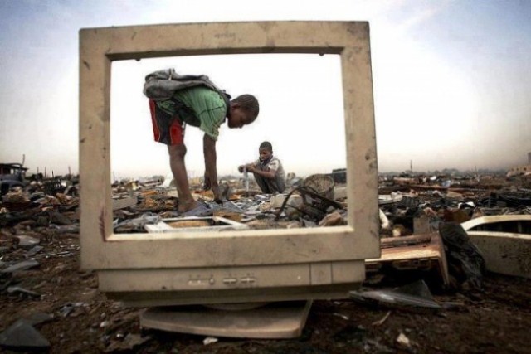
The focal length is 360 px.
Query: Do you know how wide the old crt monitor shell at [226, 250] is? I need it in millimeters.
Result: The old crt monitor shell at [226, 250]: about 419 millimeters.
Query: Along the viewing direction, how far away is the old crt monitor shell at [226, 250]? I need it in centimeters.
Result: The old crt monitor shell at [226, 250] sits about 47.8 centimeters away.
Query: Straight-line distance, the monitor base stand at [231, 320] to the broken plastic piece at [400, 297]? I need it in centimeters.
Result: 32.2 centimeters or so.
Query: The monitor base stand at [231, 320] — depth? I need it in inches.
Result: It's 20.7 inches away.
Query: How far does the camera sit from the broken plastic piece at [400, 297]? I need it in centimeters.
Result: It's about 65.9 centimeters away.
